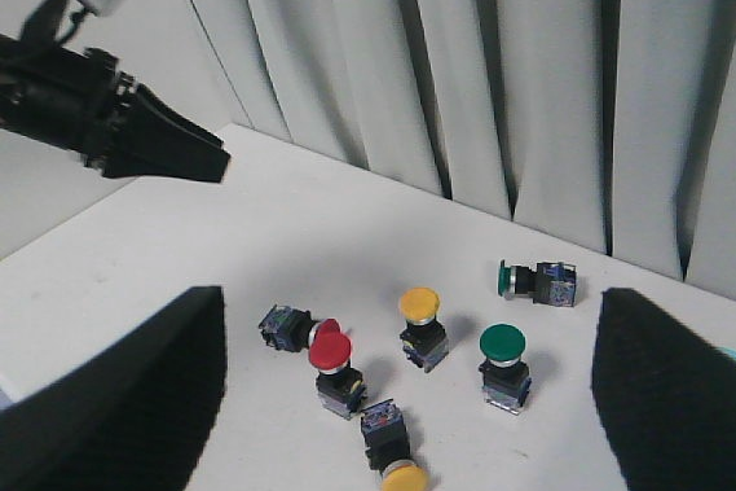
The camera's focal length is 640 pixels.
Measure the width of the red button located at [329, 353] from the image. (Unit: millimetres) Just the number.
37
